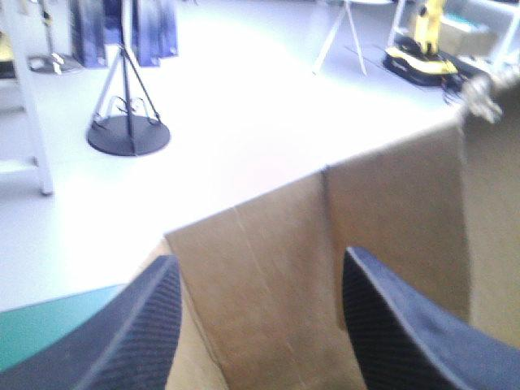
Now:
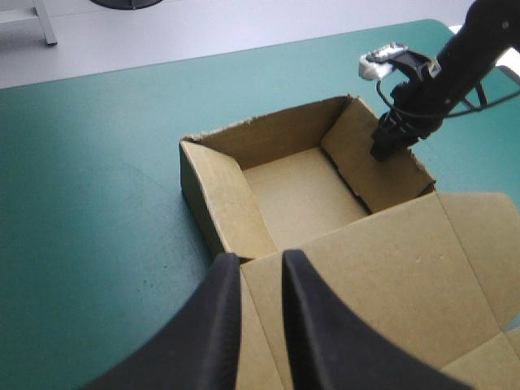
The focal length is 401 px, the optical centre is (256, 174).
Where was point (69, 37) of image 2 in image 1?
[67, 186]
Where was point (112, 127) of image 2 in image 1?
hidden
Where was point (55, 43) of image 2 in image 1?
[51, 192]
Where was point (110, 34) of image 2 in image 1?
[110, 181]
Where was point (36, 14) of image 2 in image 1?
[35, 163]
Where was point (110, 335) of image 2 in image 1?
out of view
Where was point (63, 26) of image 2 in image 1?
[62, 174]
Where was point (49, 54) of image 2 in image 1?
[43, 204]
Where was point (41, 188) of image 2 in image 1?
out of view
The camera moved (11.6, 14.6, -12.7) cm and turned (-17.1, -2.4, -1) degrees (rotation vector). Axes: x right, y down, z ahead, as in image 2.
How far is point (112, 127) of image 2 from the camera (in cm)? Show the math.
Same point in image 1: hidden, so can't triangulate
Depth ~ 64.3 cm
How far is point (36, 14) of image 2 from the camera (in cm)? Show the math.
Same point in image 1: (35, 163)
Lens distortion: small
Without the rotation = (35, 163) rotated by (17.1, 2.4, 1) degrees = (46, 36)
Shift in y = 36 - 14 = 22 px
Pixels from centre = 36 - 174 = -138 px
Depth = (focal length * move down - pixels from centre * move ahead) / shift = (401 * 14.6 - (-138) * (-12.7)) / 22 = (5854.6 - 1752.6) / 22 = 4102 / 22 = 186.5 cm
